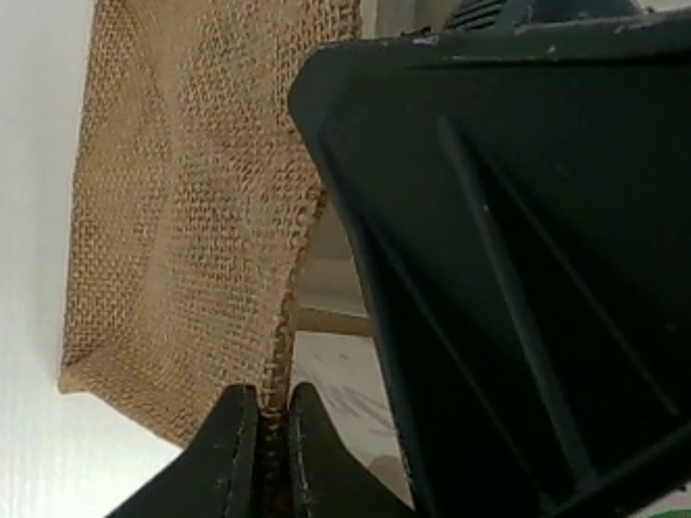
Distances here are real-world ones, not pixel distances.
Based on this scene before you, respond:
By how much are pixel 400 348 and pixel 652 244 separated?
0.04 metres

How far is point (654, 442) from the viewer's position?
0.07 meters

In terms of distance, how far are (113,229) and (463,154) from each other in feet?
0.51

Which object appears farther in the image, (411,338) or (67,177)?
(67,177)

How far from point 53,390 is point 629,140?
8.83 inches

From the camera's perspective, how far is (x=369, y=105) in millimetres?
105

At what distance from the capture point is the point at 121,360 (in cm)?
21.5

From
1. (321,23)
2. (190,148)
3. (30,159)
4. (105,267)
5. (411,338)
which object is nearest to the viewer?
(411,338)

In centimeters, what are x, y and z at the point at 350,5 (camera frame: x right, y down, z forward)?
(0.0, -3.8, 12.5)

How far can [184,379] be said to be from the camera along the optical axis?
17.4cm

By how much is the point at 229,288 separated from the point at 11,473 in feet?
0.48

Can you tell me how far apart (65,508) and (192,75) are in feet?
0.52

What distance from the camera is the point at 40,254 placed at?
0.833ft

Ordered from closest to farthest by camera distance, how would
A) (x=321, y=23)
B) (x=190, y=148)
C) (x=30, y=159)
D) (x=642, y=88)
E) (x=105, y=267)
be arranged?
(x=642, y=88) < (x=321, y=23) < (x=190, y=148) < (x=105, y=267) < (x=30, y=159)

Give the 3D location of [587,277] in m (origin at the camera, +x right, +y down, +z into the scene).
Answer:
(0.023, 0.002, 0.082)

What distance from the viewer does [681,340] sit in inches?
2.93

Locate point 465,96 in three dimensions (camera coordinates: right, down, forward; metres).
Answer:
(0.013, -0.018, 0.092)

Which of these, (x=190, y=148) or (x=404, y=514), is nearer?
(x=404, y=514)

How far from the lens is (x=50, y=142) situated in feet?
0.84

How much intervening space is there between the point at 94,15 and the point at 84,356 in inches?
4.33

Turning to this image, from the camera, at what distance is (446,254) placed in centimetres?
9.8

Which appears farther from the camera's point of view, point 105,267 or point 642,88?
point 105,267

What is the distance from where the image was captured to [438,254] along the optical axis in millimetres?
100
